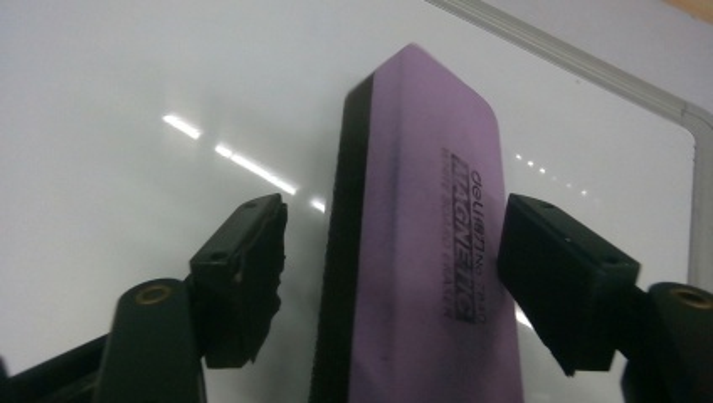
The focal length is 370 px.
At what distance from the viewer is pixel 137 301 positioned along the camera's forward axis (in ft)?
0.201

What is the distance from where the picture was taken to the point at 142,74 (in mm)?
145

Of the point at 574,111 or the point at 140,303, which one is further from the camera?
the point at 574,111

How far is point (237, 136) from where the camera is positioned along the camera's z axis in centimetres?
14.1

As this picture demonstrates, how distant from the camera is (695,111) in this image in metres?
0.186

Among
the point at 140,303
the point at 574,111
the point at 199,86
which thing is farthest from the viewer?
the point at 574,111

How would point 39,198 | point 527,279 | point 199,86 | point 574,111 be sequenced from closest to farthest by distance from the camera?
1. point 527,279
2. point 39,198
3. point 199,86
4. point 574,111

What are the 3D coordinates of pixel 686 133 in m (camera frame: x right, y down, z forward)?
(0.165, -0.034, 0.181)

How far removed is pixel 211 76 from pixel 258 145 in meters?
0.038

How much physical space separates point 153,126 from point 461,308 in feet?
0.410

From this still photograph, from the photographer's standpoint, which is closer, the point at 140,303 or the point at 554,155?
the point at 140,303

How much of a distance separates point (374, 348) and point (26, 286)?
110 millimetres

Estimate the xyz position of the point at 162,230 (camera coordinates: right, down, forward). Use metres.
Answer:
(-0.065, 0.010, 0.123)

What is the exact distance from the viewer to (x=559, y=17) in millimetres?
215

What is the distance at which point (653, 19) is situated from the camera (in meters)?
0.233

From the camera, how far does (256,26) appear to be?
164mm

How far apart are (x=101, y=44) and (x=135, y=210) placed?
0.076 metres

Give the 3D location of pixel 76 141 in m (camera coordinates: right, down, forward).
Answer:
(-0.100, -0.021, 0.130)

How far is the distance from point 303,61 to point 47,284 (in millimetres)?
123

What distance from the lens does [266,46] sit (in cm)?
16.0

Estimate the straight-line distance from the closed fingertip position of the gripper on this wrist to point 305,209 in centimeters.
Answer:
3.5

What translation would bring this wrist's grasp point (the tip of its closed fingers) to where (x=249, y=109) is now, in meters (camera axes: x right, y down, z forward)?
(-0.051, -0.043, 0.034)

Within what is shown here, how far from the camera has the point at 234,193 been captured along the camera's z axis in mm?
132

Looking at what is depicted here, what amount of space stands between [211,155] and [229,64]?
44 millimetres

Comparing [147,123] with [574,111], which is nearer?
[147,123]

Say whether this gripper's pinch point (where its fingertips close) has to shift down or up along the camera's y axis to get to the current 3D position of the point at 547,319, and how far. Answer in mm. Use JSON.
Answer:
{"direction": "down", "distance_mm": 19}

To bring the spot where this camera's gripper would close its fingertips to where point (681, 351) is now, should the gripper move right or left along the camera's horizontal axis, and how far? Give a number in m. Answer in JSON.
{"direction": "right", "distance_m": 0.037}
